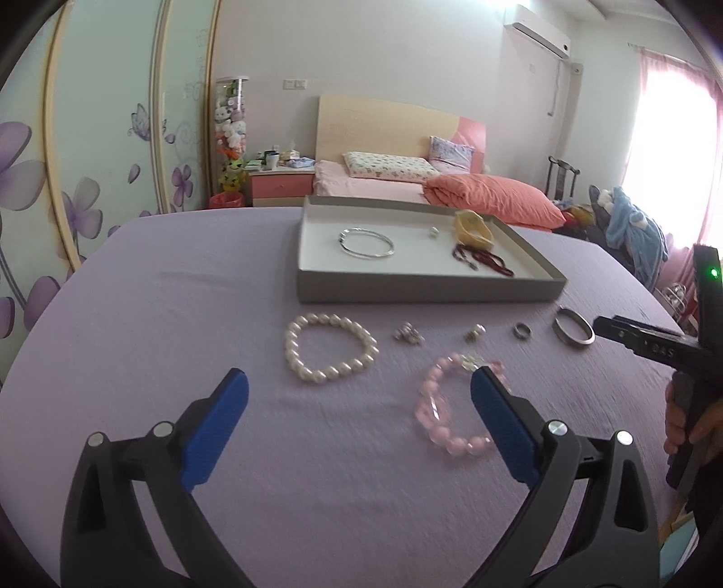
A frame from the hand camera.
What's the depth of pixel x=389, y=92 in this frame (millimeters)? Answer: 1766
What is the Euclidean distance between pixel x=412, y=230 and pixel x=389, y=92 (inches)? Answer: 80.3
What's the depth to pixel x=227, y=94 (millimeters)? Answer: 1412
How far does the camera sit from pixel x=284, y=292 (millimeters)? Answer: 256
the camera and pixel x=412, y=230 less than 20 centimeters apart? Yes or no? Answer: no
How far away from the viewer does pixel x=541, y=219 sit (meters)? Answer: 1.184
